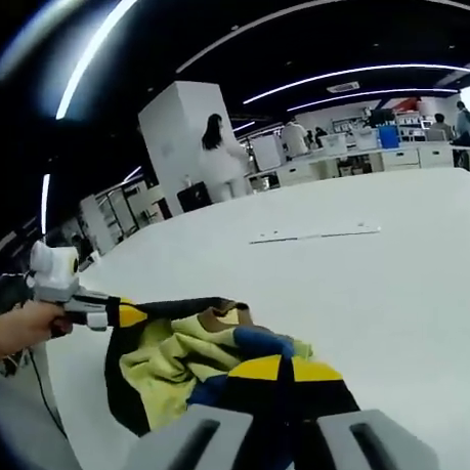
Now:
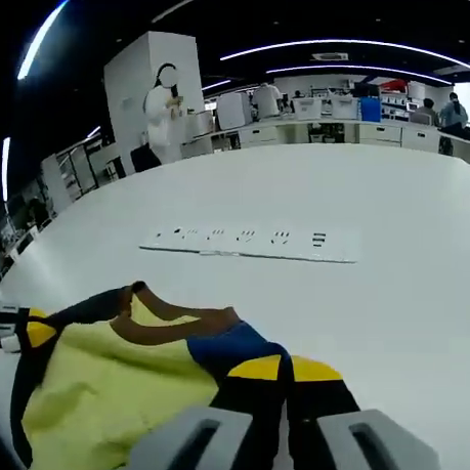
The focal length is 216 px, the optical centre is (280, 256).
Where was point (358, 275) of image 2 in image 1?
[380, 237]
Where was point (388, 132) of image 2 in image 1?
[407, 156]
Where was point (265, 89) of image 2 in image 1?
[291, 128]
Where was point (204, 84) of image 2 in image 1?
[233, 127]
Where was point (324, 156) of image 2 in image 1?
[354, 185]
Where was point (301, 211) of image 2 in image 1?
[346, 217]
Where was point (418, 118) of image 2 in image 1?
[433, 135]
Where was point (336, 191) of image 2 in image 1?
[365, 205]
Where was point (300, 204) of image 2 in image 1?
[345, 214]
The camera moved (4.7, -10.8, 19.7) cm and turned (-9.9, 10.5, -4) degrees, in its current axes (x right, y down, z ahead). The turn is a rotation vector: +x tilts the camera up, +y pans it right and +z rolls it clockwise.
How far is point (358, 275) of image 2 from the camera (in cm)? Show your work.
In image 1: (380, 237)
Lens distortion: too large to triangulate
Estimated depth ≈ 18.8 cm
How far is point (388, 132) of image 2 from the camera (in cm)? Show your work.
In image 1: (407, 156)
Lens distortion: too large to triangulate
Estimated depth ≈ 151.8 cm
